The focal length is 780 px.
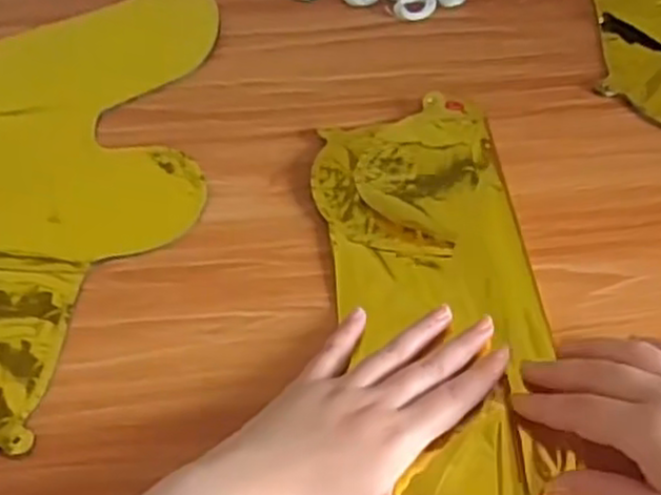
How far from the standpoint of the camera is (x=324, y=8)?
0.65 m

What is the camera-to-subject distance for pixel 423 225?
49.8 centimetres

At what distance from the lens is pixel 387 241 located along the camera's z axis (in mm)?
488

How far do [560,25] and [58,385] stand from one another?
439 mm

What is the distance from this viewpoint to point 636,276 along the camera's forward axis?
45.3cm

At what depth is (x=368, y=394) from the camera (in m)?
0.40

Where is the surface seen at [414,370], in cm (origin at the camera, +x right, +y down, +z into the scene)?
(4.6, 6.7, 41.2)

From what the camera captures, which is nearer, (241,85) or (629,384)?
(629,384)

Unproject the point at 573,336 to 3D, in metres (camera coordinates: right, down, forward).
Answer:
(0.139, 0.051, 0.427)

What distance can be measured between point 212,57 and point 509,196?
26.4 cm

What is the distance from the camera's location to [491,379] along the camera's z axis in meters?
0.41

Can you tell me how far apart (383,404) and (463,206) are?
0.16 meters

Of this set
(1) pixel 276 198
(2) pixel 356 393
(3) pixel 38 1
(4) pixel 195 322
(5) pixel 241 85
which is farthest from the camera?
(3) pixel 38 1

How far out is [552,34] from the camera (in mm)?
596

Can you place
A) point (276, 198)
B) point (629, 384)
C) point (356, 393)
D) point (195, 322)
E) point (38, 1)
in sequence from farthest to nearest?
point (38, 1)
point (276, 198)
point (195, 322)
point (356, 393)
point (629, 384)

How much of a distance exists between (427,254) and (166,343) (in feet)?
0.54

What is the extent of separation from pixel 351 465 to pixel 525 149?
10.38 inches

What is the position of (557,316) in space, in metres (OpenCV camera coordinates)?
(0.133, 0.040, 0.438)

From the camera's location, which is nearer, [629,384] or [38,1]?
[629,384]

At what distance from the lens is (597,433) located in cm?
36.1

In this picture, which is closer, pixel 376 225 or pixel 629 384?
pixel 629 384

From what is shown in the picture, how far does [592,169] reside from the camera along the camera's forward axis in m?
0.51
